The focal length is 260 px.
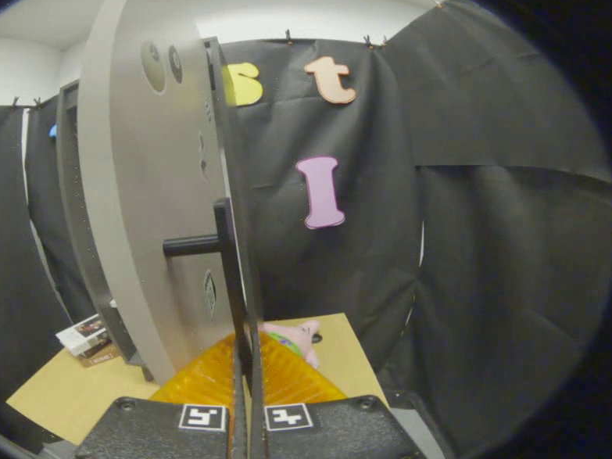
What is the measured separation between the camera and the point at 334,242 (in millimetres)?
1075

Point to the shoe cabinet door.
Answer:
(141, 210)

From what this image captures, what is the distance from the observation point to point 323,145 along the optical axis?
983 millimetres

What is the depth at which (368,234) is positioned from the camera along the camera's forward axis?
109.2cm

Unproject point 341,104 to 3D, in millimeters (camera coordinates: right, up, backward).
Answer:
(180, 596, -958)

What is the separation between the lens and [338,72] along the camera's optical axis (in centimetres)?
91.7

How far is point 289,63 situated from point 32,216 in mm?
1458

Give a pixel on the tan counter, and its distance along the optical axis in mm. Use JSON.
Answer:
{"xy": [80, 398], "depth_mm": 346}

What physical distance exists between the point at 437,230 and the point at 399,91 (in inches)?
27.97

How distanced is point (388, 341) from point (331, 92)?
4.594 feet

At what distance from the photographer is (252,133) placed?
0.923 metres

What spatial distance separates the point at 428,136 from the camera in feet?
2.988

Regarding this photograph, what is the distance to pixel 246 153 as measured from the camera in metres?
0.936

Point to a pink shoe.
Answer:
[299,337]

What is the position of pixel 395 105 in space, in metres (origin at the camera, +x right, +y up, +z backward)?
(0.440, 0.628, -0.976)

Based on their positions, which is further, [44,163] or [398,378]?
[398,378]

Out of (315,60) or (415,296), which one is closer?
(315,60)

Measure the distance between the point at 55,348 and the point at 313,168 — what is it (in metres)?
1.515

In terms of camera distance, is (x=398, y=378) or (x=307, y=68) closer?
(x=307, y=68)

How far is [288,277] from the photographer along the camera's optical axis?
107.4 centimetres
